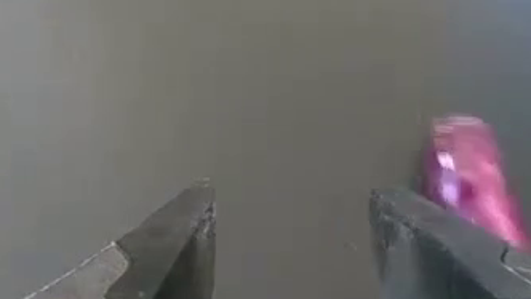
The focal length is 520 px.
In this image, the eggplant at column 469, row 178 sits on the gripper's right.
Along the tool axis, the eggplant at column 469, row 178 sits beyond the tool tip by 6.0 cm.
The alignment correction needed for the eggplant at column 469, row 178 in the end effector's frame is 6.5 cm to the right and 2.6 cm down.
